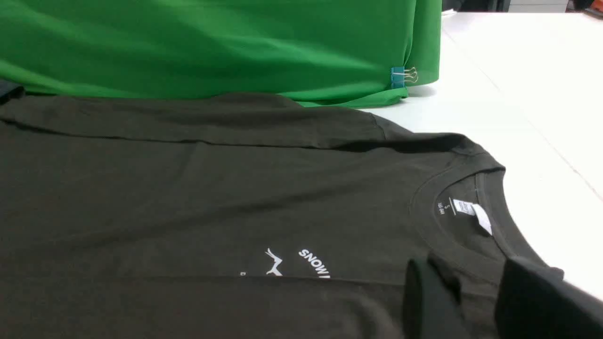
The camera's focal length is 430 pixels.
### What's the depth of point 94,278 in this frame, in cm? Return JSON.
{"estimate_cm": 34.9}

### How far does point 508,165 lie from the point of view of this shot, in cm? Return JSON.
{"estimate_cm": 50.2}

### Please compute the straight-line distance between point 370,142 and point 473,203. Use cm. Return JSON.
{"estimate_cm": 15.1}

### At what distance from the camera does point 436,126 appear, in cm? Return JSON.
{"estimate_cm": 59.1}

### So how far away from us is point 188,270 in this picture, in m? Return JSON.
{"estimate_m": 0.355}

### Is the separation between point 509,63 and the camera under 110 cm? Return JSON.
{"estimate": true}

